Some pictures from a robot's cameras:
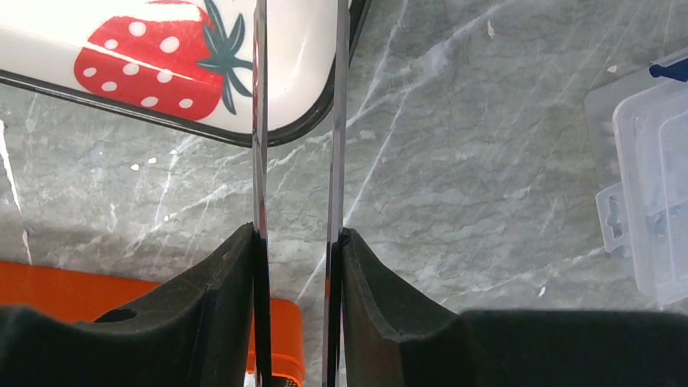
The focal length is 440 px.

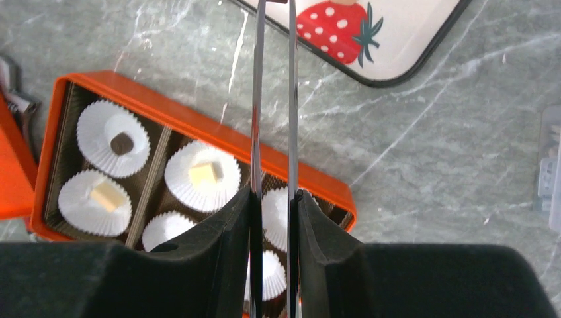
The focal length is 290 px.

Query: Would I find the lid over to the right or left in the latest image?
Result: Left
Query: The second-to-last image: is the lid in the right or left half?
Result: Right
